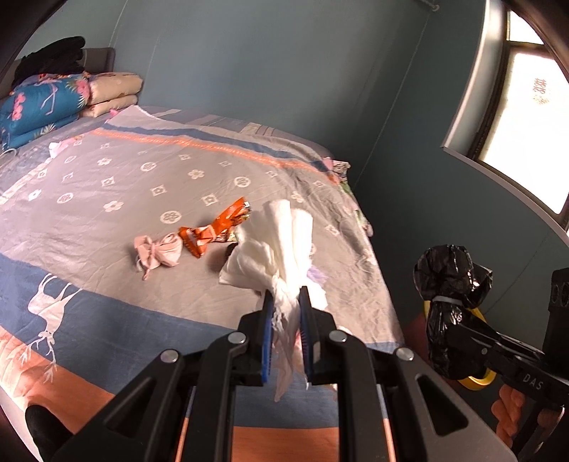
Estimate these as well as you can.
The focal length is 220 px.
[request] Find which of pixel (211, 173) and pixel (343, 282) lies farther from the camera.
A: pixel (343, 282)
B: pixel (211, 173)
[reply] B: pixel (211, 173)
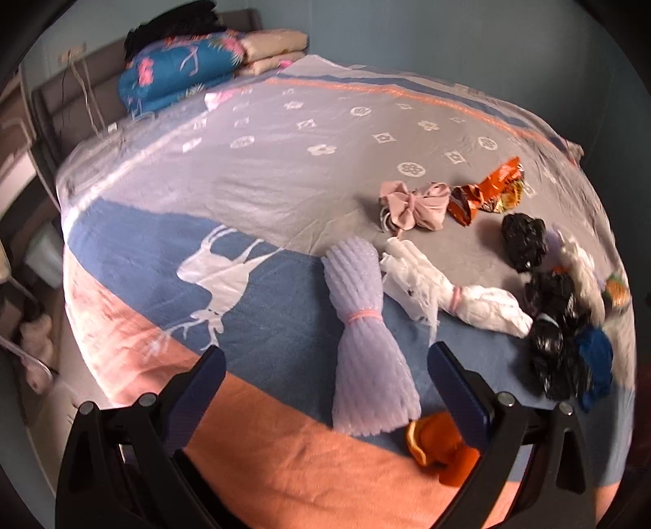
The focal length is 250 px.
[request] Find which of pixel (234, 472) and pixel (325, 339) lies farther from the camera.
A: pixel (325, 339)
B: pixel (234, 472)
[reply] A: pixel (325, 339)
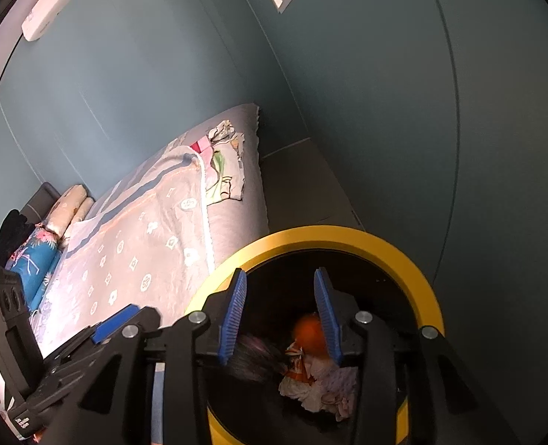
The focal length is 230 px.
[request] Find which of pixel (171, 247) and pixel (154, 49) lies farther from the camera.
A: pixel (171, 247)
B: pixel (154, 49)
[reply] B: pixel (154, 49)
